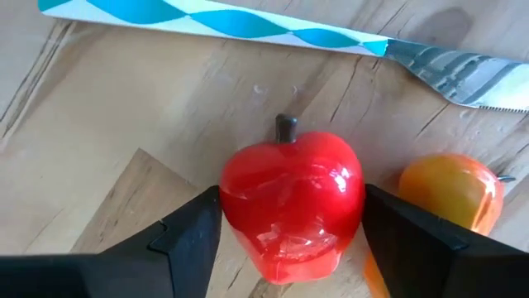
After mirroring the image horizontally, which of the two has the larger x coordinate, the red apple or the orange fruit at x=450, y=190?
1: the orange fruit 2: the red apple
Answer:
2: the red apple
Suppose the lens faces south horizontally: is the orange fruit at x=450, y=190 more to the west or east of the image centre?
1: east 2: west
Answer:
2: west
